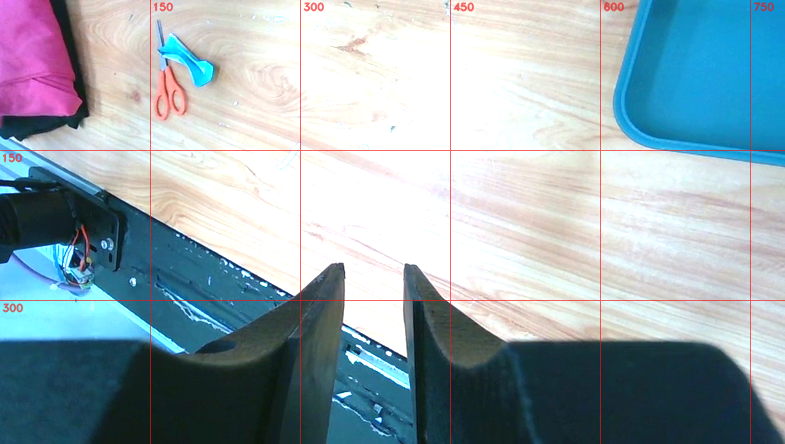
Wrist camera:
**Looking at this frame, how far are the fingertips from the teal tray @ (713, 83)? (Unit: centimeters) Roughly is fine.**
19

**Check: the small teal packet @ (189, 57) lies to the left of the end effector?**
yes

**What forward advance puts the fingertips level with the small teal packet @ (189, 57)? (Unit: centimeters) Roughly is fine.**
25

